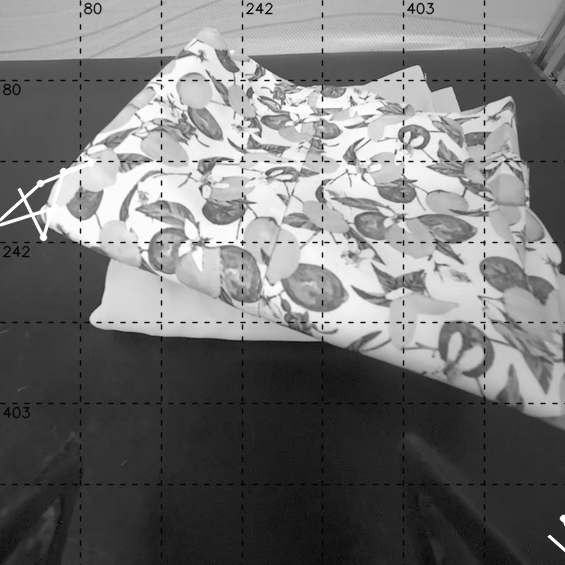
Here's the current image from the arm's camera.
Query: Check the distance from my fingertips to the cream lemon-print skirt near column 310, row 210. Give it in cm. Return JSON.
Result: {"result_cm": 10.4}
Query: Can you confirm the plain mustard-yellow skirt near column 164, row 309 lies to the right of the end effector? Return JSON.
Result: {"result": false}
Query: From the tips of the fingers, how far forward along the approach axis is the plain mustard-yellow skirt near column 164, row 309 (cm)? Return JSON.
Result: {"result_cm": 7.9}
